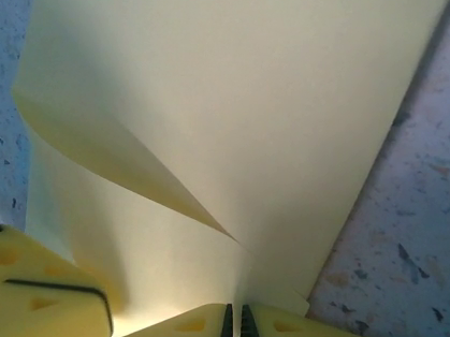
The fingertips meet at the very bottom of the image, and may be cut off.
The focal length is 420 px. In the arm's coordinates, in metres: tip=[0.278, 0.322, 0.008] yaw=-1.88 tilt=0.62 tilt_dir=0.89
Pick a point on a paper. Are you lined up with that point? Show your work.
Paper: pixel (221, 56)
Spot straight below the gripper: (241, 323)
Offset right in the image ≈ -0.004 m
Offset up in the image ≈ 0.058 m
Image right, in the arm's axes = (cos(yaw), sin(yaw)) = (cos(-1.88), sin(-1.88)) = (-0.304, -0.953)
Image up, in the arm's axes = (-sin(yaw), cos(yaw)) = (0.953, -0.304)
Move = offset right × image right + offset up × image up = -0.004 × (-0.304, -0.953) + 0.058 × (0.953, -0.304) = (0.056, -0.014) m
New position = tip + move = (0.278, 0.322) + (0.056, -0.014) = (0.334, 0.308) m
Length of the move = √(0.056² + (-0.014)²) = 0.058 m
Lined up (within 0.02 m)? 0.058 ≥ 0.02, so no
